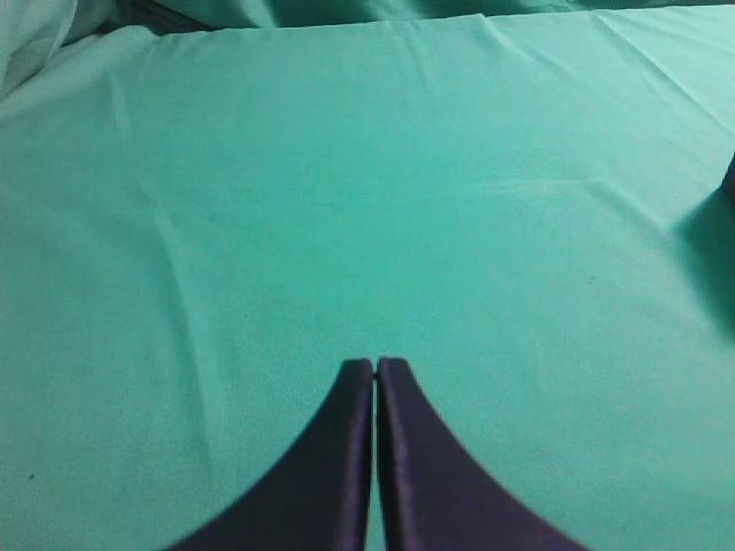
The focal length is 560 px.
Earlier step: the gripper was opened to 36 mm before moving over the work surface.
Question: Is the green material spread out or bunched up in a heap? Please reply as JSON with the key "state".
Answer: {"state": "spread out"}

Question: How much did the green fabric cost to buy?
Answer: The photo can't tell me what the fabric cost.

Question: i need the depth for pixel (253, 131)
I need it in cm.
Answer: 45.8cm.

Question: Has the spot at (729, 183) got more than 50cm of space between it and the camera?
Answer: No.

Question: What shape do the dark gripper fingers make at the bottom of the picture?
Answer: A pointed, triangle-like wedge

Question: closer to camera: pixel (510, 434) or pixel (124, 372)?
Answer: Pixel (510, 434).

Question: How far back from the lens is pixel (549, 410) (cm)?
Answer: 26.1cm.

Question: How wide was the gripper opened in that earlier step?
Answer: 36 mm

